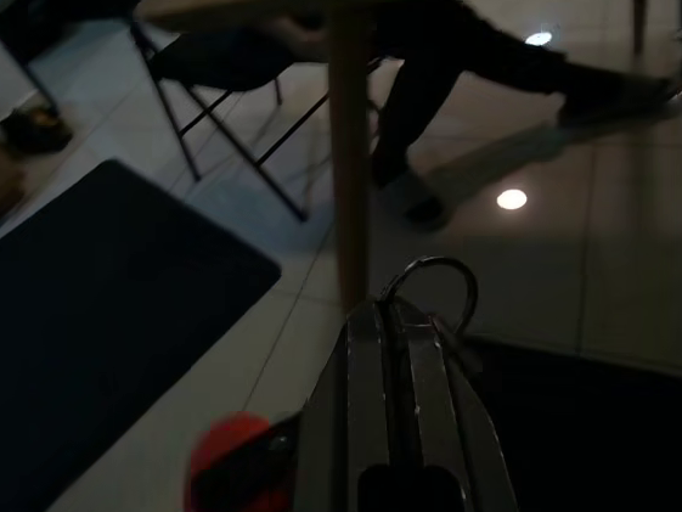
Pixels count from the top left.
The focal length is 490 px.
Query: What's the z-distance of pixel (443, 375) from the camera?
Result: Somewhere near 79 millimeters.
Query: What's the range from the camera to pixel (219, 378)?
Result: Depth: 997 millimeters.
Query: What's the distance between pixel (407, 389) and pixel (219, 378)?
Result: 982 millimeters or so.
